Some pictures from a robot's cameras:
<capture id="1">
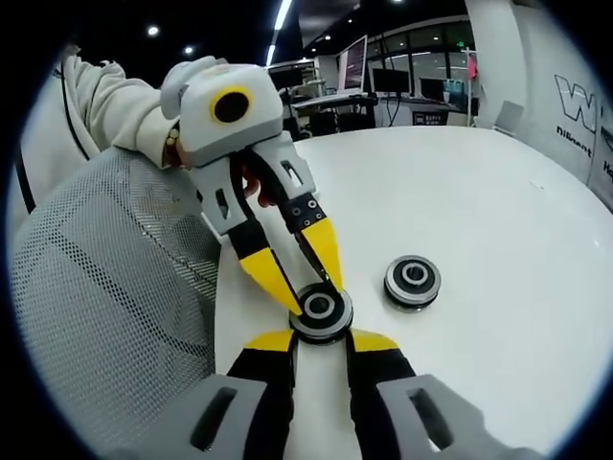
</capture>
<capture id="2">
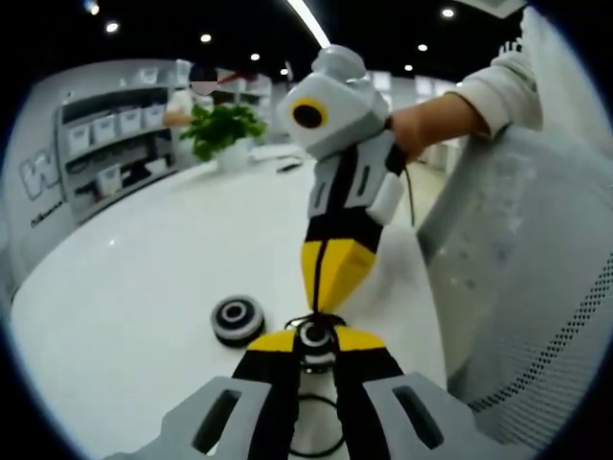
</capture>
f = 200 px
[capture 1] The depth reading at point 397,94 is 200.8 cm.
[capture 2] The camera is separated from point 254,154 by 116.9 cm.
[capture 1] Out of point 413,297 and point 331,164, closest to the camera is point 413,297.
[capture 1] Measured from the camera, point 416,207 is 21.7 cm away.
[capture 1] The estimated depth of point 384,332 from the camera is 11.9 cm.
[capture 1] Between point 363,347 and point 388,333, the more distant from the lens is point 388,333.
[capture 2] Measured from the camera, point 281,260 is 22.6 cm away.
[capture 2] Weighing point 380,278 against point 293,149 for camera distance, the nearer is point 380,278.
